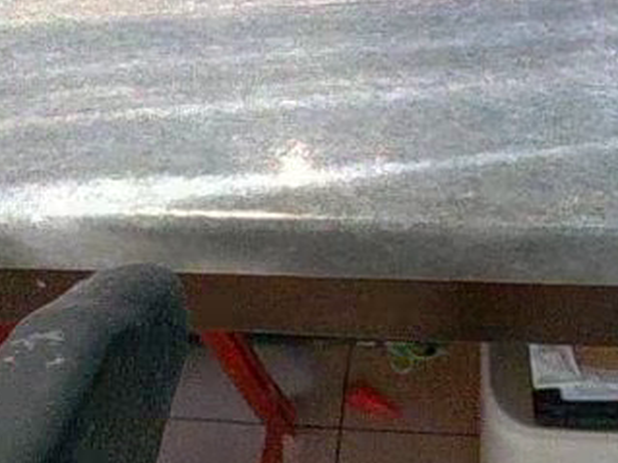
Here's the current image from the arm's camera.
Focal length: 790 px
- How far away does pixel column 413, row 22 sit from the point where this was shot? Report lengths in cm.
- roughly 18.6 cm
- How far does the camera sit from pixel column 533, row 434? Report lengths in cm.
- roughly 71.7 cm
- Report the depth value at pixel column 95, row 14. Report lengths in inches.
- roughly 7.9 in
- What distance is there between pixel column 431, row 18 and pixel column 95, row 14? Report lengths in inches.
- roughly 3.3 in
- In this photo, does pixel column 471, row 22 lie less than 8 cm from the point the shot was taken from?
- no
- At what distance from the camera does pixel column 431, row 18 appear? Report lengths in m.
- roughly 0.186 m
